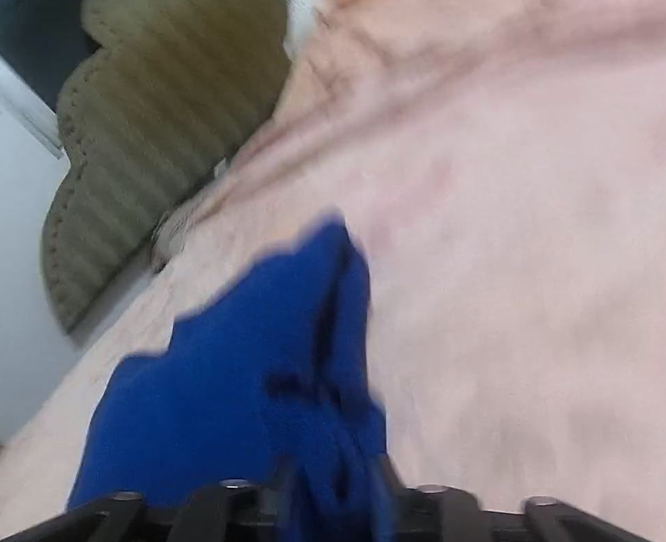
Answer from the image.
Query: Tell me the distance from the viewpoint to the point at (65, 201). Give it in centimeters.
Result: The camera is 139.2 cm from the point at (65, 201).
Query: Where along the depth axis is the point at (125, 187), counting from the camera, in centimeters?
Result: I'd say 146.2 cm.
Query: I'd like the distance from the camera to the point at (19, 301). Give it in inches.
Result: I'd estimate 54.4 in.
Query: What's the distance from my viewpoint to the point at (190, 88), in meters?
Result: Looks like 1.504 m.
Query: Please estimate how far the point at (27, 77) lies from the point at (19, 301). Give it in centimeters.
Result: 72.3 cm
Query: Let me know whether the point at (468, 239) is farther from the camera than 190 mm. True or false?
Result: true
